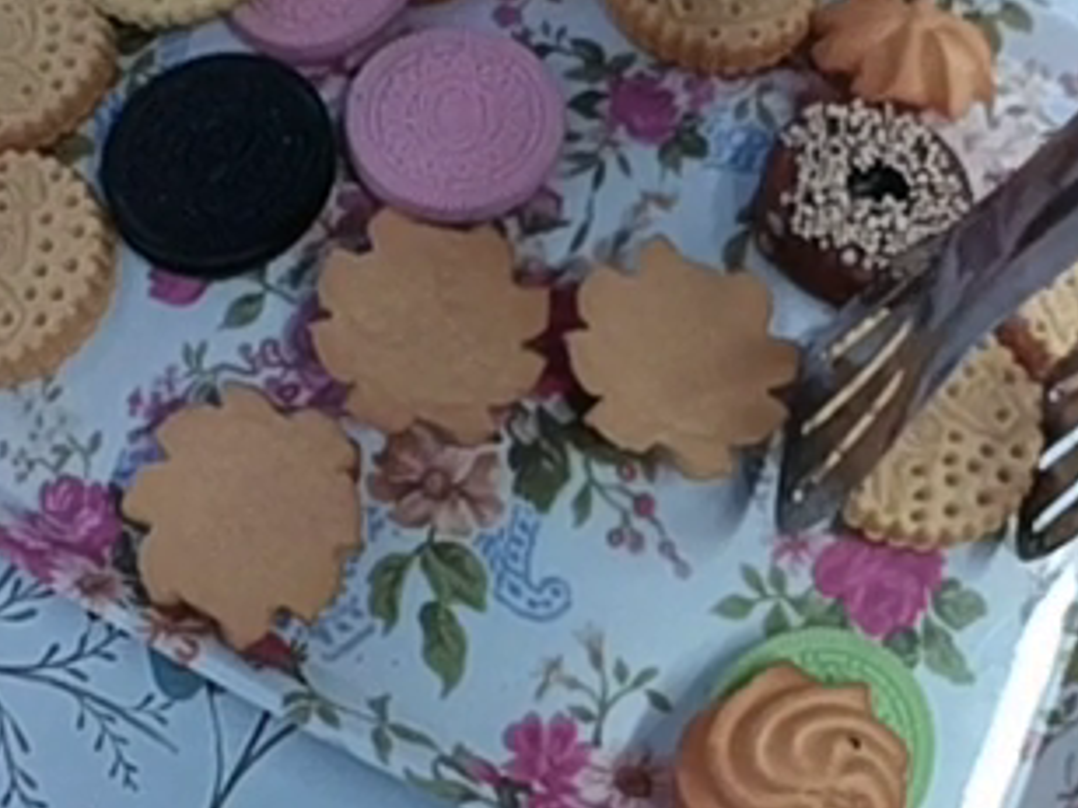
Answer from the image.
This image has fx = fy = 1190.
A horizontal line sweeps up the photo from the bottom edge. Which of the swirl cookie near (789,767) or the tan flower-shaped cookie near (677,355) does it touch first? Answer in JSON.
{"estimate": "the swirl cookie"}
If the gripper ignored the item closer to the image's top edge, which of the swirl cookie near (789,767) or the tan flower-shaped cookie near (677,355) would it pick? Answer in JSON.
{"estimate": "the swirl cookie"}
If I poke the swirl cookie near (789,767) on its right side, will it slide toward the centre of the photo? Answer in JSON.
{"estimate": "yes"}
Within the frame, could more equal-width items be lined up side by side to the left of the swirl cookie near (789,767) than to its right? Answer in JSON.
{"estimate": "yes"}
